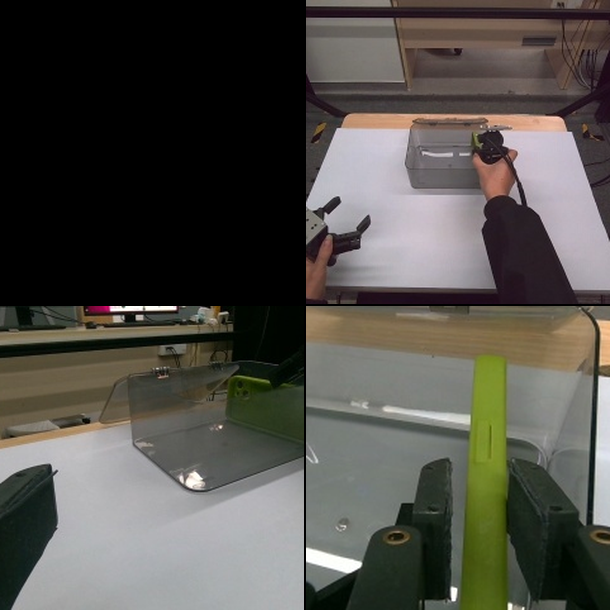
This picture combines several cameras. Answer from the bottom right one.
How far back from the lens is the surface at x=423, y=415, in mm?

about 232 mm

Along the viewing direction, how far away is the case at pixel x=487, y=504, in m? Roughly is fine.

about 0.11 m

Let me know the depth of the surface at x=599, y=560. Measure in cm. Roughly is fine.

about 6 cm

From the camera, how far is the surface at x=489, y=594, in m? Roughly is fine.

about 0.09 m

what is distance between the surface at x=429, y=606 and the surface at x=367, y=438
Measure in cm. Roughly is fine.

about 12 cm

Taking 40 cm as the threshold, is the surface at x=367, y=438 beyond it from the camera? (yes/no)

no

